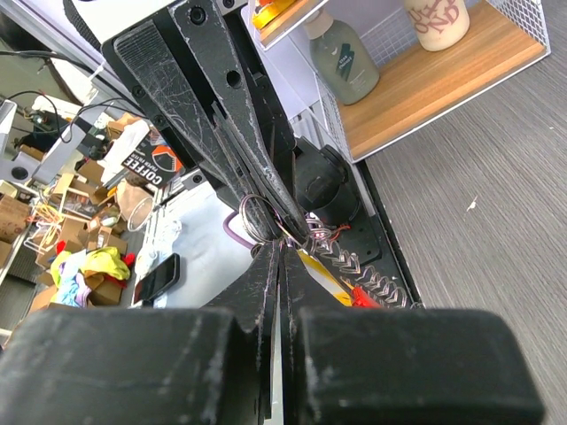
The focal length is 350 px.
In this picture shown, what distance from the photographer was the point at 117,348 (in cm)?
3.2

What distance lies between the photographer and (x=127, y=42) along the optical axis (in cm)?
15.6

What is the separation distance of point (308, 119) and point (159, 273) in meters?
0.453

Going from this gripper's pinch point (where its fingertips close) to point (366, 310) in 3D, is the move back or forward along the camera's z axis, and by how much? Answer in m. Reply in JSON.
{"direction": "back", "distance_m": 0.114}

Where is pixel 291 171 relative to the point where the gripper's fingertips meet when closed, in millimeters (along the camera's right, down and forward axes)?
(7, -42, 56)

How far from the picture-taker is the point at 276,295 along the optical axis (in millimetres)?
94

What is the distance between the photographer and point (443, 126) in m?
0.501

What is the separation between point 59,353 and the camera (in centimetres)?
3.2

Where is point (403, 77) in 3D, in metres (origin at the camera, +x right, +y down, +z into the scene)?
(0.202, -0.230, 0.588)

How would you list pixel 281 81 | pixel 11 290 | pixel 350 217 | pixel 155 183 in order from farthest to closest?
1. pixel 11 290
2. pixel 155 183
3. pixel 281 81
4. pixel 350 217

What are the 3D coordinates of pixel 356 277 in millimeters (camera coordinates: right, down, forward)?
(36, 32, 172)

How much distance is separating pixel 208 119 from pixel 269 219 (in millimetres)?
57

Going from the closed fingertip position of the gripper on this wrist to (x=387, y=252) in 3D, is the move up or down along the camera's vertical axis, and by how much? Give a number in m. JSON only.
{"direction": "down", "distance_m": 0.035}

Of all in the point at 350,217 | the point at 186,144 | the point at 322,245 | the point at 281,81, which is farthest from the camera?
the point at 281,81

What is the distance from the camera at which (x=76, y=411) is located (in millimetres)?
29

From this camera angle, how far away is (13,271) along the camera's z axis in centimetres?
314.0

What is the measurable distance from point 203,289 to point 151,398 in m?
0.650

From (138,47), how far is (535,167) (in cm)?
42.5

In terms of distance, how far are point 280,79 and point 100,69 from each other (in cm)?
32.7

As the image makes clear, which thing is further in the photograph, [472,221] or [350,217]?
[350,217]

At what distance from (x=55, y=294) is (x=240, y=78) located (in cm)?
308.9

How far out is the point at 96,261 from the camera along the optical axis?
8.119 feet

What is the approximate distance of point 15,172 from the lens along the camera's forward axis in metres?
0.592

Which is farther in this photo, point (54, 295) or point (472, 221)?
point (54, 295)

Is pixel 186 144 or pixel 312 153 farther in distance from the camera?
pixel 312 153

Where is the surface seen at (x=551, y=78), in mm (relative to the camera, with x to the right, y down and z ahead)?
(337, -169, 434)

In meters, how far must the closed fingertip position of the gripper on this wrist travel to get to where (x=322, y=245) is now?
0.024
